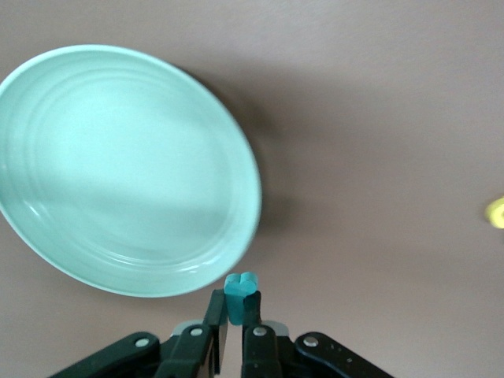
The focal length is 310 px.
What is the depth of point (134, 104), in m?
0.212
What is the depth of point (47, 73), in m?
0.191
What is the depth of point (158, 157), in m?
0.230
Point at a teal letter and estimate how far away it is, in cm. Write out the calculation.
Position in the image: (240, 294)
Endpoints: (240, 274), (240, 324)
Size in the image = 324 - 274 = 50 px
Physical size ≈ 2.5 cm
Depth = focal length · physical size / size in the image = 310 · 2.5 / 50 = 15.5 cm
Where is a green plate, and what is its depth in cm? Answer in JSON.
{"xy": [119, 168], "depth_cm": 23.5}
